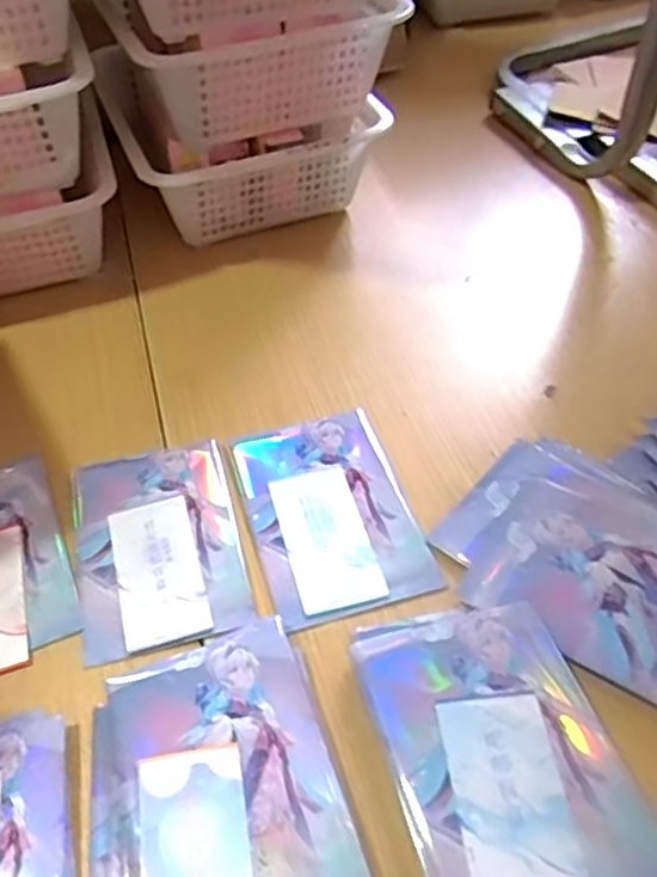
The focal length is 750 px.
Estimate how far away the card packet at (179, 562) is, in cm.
55.1
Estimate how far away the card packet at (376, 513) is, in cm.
55.9
